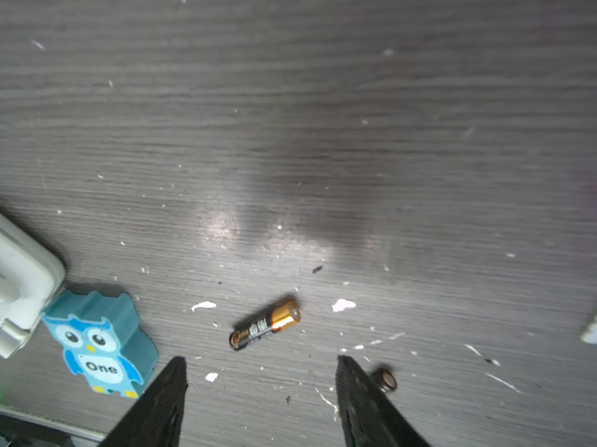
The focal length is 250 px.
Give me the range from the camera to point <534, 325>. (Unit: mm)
125mm

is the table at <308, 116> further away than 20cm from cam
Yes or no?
no

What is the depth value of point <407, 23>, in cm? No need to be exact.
8cm

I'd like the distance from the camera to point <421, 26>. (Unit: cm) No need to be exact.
8cm

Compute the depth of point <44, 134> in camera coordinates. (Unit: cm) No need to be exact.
10cm

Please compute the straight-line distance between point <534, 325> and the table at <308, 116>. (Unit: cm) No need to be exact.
13cm

